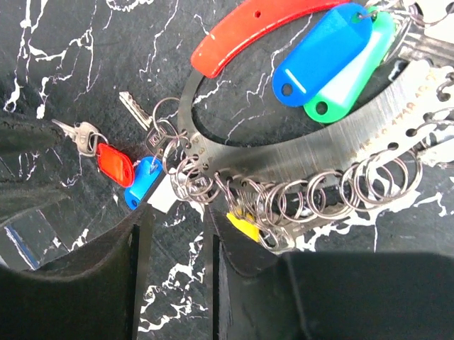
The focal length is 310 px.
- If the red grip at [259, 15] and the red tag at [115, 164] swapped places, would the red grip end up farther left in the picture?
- Yes
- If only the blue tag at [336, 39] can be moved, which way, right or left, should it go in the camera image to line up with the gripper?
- Left
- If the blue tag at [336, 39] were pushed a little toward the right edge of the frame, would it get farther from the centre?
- Yes
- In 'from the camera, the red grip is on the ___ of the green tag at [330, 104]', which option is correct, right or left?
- Left
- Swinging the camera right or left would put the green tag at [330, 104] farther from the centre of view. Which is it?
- Left
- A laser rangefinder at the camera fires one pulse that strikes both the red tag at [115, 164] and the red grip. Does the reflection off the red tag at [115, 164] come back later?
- Yes
